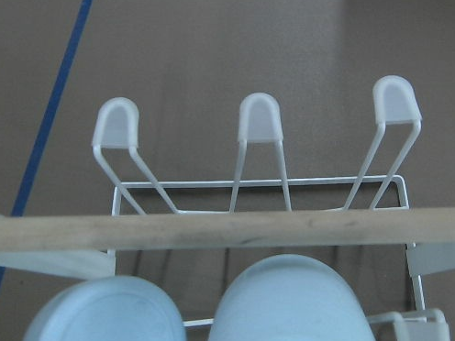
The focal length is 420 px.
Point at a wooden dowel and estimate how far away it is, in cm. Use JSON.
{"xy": [350, 227], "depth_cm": 16.0}
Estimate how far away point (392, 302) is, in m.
0.312
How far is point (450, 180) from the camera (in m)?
0.344
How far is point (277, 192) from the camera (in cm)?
34.2
